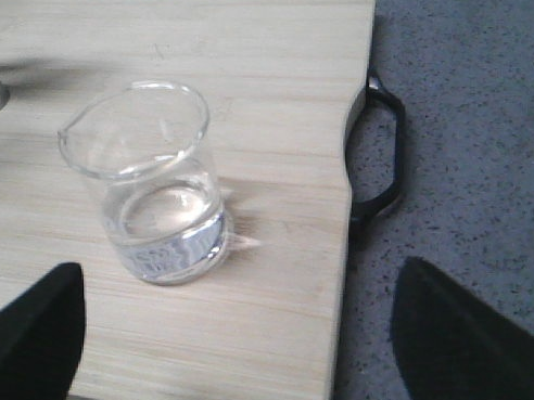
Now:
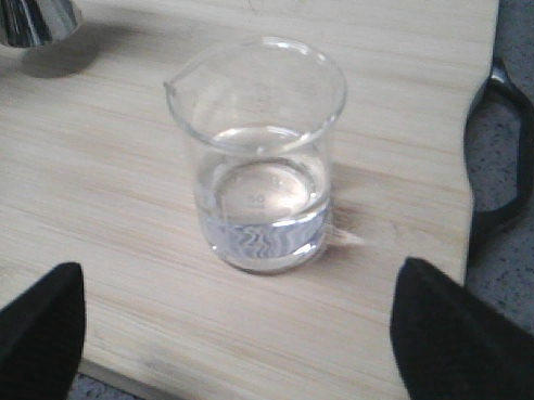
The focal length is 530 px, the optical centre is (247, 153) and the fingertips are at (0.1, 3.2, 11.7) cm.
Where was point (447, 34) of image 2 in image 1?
[329, 54]
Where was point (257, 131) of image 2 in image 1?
[147, 162]
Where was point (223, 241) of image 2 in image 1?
[134, 261]
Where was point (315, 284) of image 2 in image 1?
[220, 285]
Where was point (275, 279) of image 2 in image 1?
[185, 287]
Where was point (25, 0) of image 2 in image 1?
out of view
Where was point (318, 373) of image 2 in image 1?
[220, 358]
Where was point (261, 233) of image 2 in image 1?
[165, 248]
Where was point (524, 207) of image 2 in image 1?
[401, 193]
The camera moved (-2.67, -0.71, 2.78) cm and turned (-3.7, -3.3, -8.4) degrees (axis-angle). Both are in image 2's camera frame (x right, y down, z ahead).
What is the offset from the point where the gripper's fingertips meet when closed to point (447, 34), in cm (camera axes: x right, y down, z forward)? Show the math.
Same point in image 1: (329, 54)
Lens distortion: small
Corrected for the turn = (329, 54) rotated by (3.7, 3.3, 8.4) degrees = (378, 33)
Shift in x = 378 − 447 = -69 px
Pixels from centre = 378 − 247 = 131 px
Depth = (focal length × move right − pixels from centre × move ahead) ÷ shift = (530 × (-2.67) − 131 × 2.78) ÷ (-69) = (-1415.1 − 364.18) ÷ (-69) = -1779.28 ÷ (-69) = 25.8 cm
Right of the camera = (x − centre x) × depth ÷ focal length = (447 − 247) × 25.8 ÷ 530 = 9.7 cm
Down from the camera = (y − centre y) × depth ÷ focal length = (34 − 153) × 25.8 ÷ 530 = -5.8 cm
From the fingertips = (right, down, depth) − fingertips = (9.7, -5.8, 25.8) − (0.1, 3.2, 11.7) = (9.6, -9.0, 14.1) cm
Would closing now pinch that exact spot? no
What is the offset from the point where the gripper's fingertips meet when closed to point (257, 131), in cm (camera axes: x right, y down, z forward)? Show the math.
Same point in image 1: (147, 162)
Lens distortion: small
Corrected for the turn = (147, 162) rotated by (3.7, 3.3, 8.4) degrees = (180, 116)
Shift in x = 180 − 257 = -77 px
Pixels from centre = 180 − 247 = -67 px
Depth = (focal length × move right − pixels from centre × move ahead) ÷ shift = (530 × (-2.67) − (-67) × 2.78) ÷ (-77) = (-1415.1 − (-186.26)) ÷ (-77) = -1228.84 ÷ (-77) = 16.0 cm
Right of the camera = (x − centre x) × depth ÷ focal length = (257 − 247) × 16.0 ÷ 530 = 0.3 cm
Down from the camera = (y − centre y) × depth ÷ focal length = (131 − 153) × 16.0 ÷ 530 = -0.7 cm
From the fingertips = (right, down, depth) − fingertips = (0.3, -0.7, 16.0) − (0.1, 3.2, 11.7) = (0.2, -3.9, 4.3) cm
Would closing now pinch that exact spot? no
